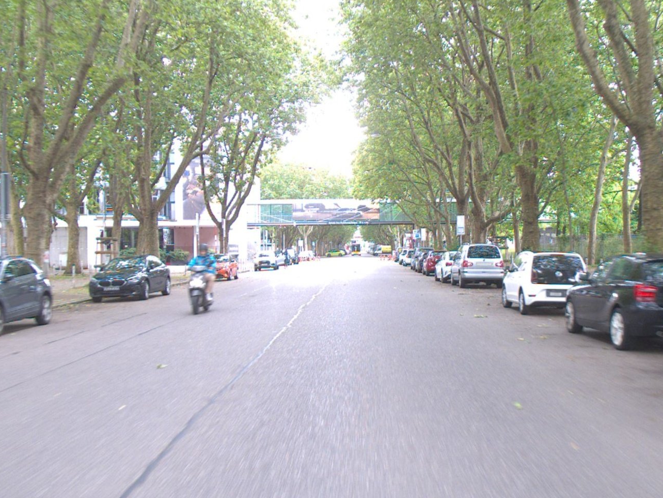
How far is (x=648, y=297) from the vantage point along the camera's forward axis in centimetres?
1198

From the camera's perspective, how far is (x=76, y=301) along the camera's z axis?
2703 centimetres

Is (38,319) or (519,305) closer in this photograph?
(38,319)

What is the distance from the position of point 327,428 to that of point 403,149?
69724 mm

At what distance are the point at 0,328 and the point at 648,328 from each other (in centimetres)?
1211

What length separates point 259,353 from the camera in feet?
39.2

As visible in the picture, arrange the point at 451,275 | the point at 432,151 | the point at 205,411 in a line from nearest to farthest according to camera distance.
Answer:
the point at 205,411 < the point at 451,275 < the point at 432,151

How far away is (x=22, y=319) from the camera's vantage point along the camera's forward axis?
60.0 ft

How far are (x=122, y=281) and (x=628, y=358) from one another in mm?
19276

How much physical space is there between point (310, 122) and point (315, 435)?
58675 mm

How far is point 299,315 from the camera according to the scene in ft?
61.2

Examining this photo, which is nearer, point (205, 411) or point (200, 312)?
point (205, 411)

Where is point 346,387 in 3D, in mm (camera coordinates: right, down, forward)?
(167, 1443, 9127)

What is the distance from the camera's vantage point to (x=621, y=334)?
41.4 ft

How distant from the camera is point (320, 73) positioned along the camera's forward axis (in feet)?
214

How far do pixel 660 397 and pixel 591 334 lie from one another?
633cm

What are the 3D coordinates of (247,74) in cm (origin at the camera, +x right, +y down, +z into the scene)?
(-528, -1046, 5288)

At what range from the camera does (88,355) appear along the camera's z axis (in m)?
12.8

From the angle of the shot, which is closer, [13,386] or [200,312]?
[13,386]

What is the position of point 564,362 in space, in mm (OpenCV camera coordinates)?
(3082, 1433, 10853)

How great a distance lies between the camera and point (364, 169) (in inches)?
3038

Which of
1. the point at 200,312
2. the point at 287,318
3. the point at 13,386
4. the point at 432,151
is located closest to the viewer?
the point at 13,386

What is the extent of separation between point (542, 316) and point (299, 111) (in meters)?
54.0
